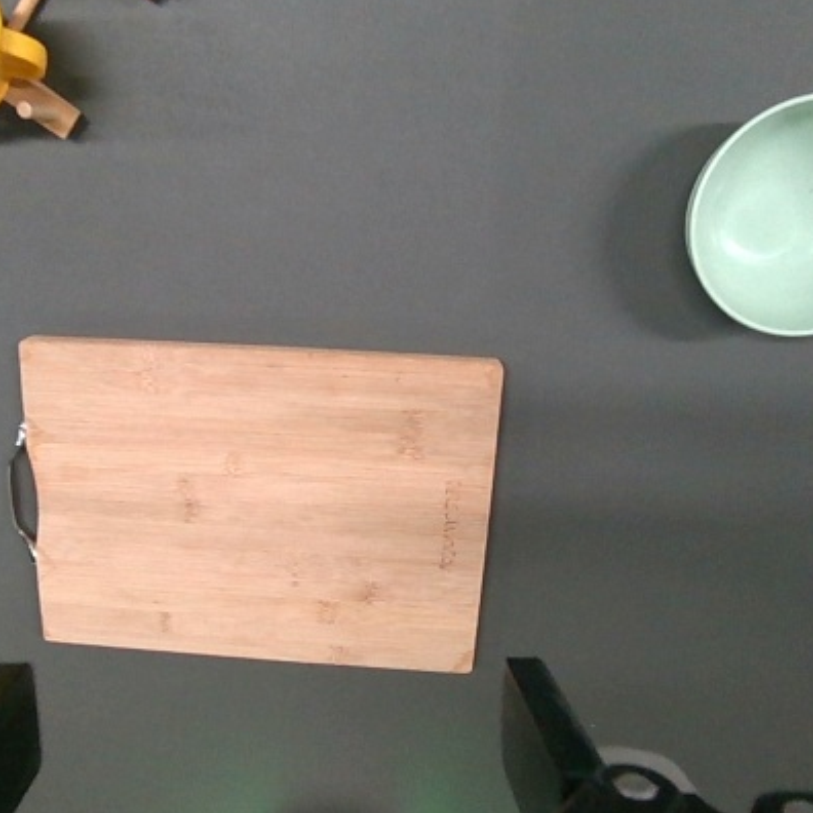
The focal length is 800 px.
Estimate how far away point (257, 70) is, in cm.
49.8
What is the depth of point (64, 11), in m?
0.50
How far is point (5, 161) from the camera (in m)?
0.53
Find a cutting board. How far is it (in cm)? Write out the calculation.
Position in the image: (255, 504)
Edges: (38, 492), (487, 516)
Size in pixels = √((487 − 38)² + (516 − 492)²) = 450 px
Physical size ≈ 32.2 cm
Distance from the camera = focal length × physical size ÷ size in pixels = 800 × 32.2 ÷ 450 = 57.2 cm
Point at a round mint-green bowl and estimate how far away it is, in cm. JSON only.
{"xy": [811, 218], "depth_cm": 49.0}
